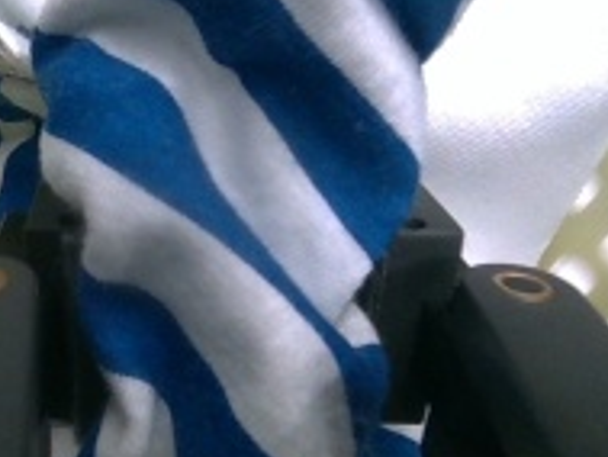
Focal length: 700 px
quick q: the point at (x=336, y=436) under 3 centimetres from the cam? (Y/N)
N.
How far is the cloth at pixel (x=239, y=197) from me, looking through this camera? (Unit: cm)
It's 7.6 centimetres away.
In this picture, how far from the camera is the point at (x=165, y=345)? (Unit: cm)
The camera is 7.6 centimetres from the point at (x=165, y=345).
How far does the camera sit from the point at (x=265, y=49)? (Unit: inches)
It's roughly 2.9 inches from the lens.
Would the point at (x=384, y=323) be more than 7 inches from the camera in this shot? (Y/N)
N.
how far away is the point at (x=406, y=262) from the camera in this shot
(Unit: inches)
About 3.4 inches from the camera.
